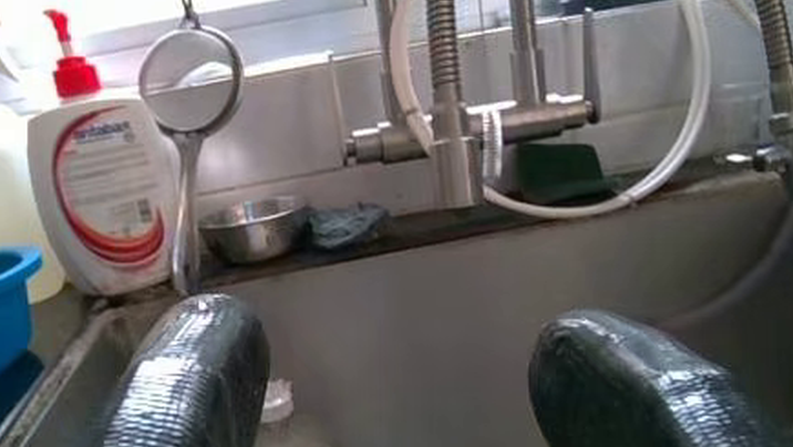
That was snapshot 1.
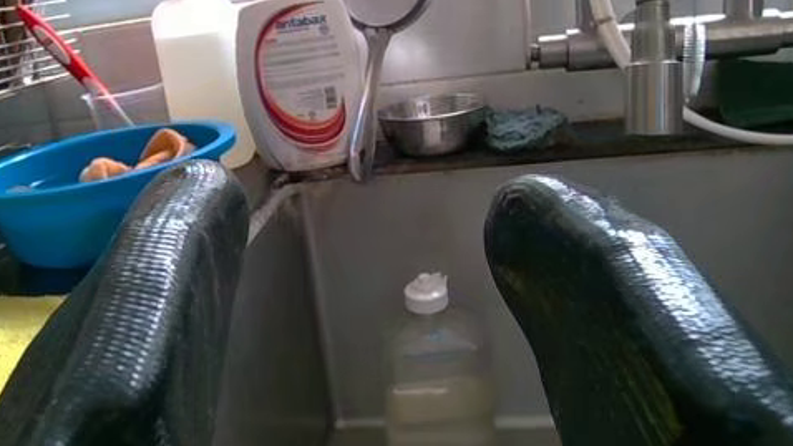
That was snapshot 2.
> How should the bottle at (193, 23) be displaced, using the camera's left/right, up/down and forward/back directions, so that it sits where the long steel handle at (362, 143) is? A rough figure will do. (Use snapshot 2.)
0.13 m right, 0.09 m down and 0.01 m back.
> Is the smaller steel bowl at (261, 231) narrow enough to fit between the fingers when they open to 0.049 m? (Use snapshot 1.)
No.
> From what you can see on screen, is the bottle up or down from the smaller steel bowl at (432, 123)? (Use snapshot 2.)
Up.
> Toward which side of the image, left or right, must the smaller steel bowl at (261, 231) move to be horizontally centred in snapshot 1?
Right.
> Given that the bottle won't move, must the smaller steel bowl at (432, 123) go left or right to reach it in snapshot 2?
Left.
